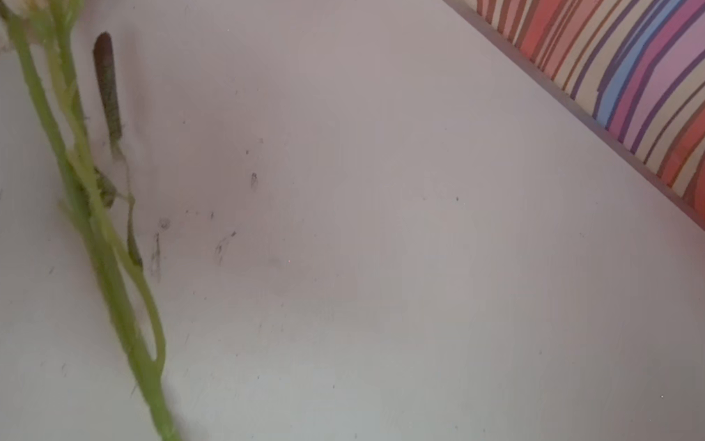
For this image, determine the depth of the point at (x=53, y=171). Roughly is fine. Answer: Estimated at 15 centimetres.
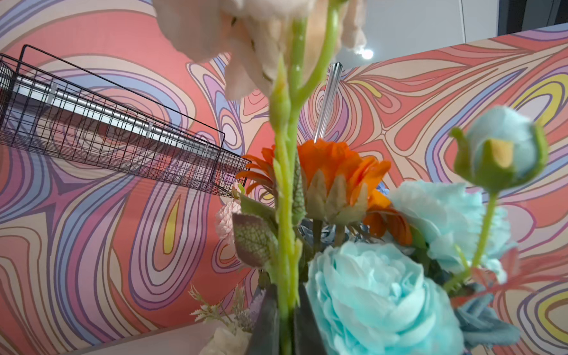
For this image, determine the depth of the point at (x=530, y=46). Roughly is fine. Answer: Estimated at 52 centimetres.
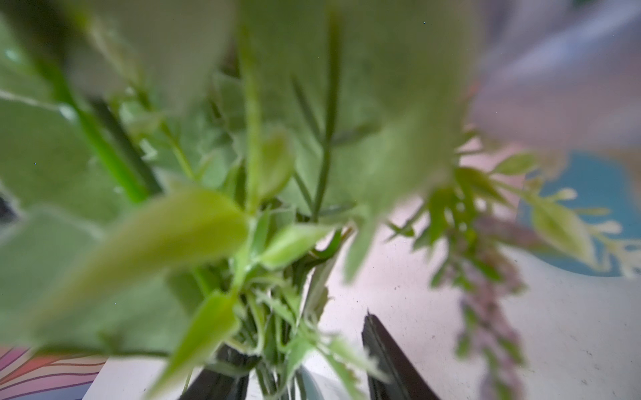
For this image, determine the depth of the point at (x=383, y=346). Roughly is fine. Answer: Estimated at 8 centimetres.
